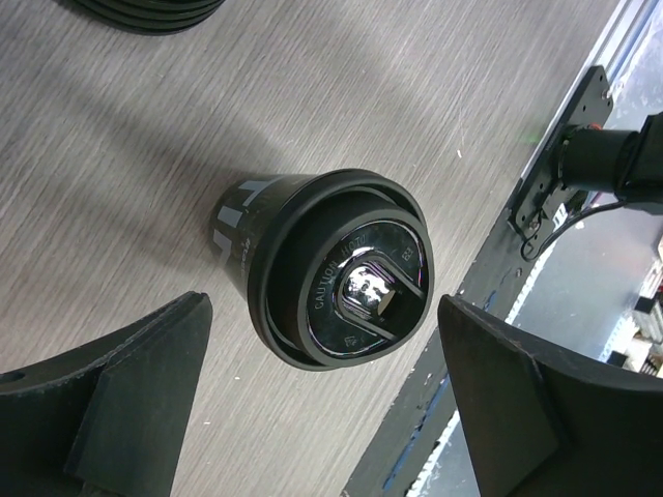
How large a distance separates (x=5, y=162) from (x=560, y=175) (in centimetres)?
45.6

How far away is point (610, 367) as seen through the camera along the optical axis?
8.1cm

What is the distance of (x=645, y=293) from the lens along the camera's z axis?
75.5 centimetres

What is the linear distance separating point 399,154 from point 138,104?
182 mm

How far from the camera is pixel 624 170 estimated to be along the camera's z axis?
37.3cm

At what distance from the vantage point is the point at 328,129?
26.5 cm

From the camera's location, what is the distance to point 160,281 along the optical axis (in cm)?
22.7

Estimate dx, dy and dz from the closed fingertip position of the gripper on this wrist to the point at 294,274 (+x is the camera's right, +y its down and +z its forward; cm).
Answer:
(-1.0, -1.0, -0.4)

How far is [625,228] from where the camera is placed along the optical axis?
0.61 metres

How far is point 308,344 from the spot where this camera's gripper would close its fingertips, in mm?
19

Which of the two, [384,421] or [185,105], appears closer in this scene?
[185,105]

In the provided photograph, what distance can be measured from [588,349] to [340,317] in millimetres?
651

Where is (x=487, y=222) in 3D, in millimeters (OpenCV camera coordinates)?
(152, -28, 398)

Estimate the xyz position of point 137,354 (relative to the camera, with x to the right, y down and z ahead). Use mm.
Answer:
(-44, 23, 91)

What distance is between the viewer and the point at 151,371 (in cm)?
9.8

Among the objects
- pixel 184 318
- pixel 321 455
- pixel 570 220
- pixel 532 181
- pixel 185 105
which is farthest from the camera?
pixel 570 220

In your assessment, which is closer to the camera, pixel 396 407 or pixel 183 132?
pixel 183 132

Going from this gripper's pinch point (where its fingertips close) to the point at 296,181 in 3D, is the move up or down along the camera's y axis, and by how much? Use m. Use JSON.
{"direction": "up", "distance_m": 0.047}

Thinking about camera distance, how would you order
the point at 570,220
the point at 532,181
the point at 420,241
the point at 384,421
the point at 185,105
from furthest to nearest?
the point at 570,220 → the point at 532,181 → the point at 384,421 → the point at 185,105 → the point at 420,241

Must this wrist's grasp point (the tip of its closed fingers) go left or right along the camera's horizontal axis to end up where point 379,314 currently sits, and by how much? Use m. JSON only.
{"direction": "right", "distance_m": 0.024}

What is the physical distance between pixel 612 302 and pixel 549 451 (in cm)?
72.0

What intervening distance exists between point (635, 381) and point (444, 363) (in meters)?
0.37

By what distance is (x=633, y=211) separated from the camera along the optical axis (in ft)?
2.02

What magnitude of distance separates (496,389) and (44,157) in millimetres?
204

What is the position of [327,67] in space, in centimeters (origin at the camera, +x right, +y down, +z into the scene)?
(-0.3, -11.4, 25.3)

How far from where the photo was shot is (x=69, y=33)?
17.6 cm

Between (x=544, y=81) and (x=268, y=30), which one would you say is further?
(x=544, y=81)
